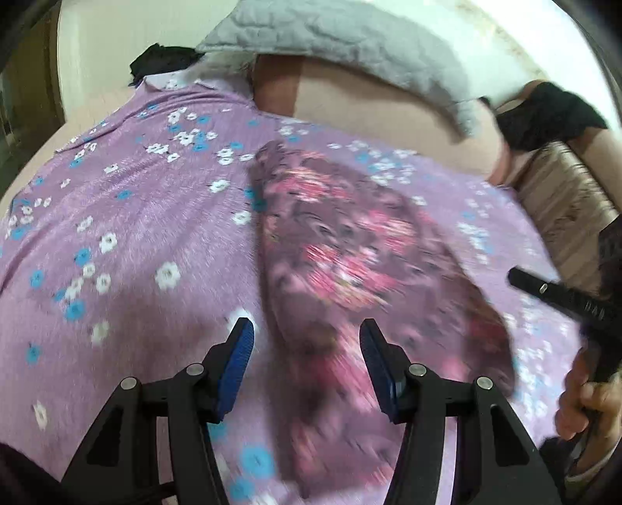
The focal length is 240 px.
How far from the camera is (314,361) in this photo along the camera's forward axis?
13.8cm

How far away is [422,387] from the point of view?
0.064 meters

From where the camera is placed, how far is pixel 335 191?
0.237 meters

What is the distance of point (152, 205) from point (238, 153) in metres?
0.155

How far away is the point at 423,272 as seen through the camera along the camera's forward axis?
0.216 m

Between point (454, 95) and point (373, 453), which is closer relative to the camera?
point (373, 453)

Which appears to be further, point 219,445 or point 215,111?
point 215,111

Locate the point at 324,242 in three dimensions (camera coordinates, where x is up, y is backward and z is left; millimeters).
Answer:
(8, -197, -11)

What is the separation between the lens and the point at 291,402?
0.495 feet

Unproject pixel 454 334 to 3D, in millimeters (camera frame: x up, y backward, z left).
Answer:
(-71, -178, -127)

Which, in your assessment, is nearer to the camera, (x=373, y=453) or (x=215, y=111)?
(x=373, y=453)

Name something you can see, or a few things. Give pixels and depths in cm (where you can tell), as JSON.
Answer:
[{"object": "grey quilted pillow", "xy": [350, 46]}, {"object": "lilac flowered bedsheet", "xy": [128, 240], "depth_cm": 19.1}, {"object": "pink headboard bolster", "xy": [388, 112], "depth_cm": 46.7}]

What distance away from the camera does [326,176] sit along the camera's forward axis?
250 millimetres

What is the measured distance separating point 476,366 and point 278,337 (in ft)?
0.639

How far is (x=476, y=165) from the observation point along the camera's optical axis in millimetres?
561

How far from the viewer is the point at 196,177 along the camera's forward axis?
0.270 meters

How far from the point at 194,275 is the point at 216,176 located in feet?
0.484

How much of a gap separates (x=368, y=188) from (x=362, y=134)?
30.0 centimetres
